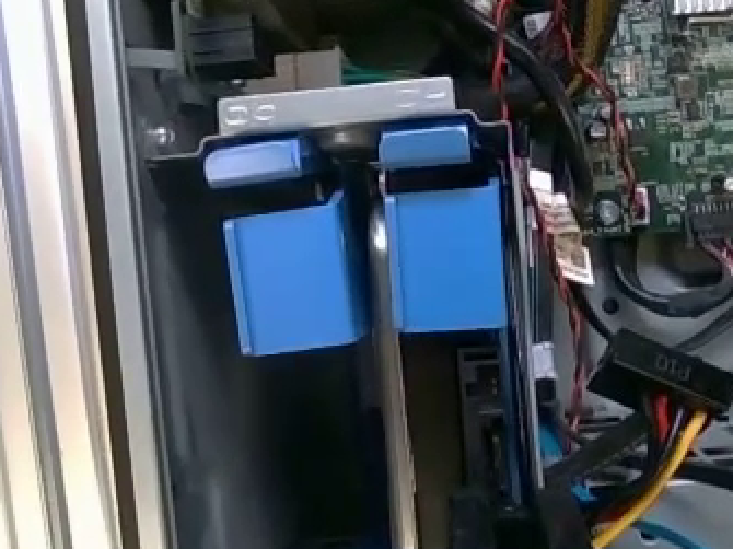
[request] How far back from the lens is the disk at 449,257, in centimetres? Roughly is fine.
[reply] 16 centimetres
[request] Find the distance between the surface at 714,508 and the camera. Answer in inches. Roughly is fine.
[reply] 8 inches
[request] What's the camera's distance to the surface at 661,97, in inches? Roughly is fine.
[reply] 11 inches
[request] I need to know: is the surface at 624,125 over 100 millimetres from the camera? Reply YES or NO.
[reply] YES
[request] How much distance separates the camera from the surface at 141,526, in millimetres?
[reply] 159 millimetres
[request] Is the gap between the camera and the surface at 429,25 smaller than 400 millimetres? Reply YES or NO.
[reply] YES
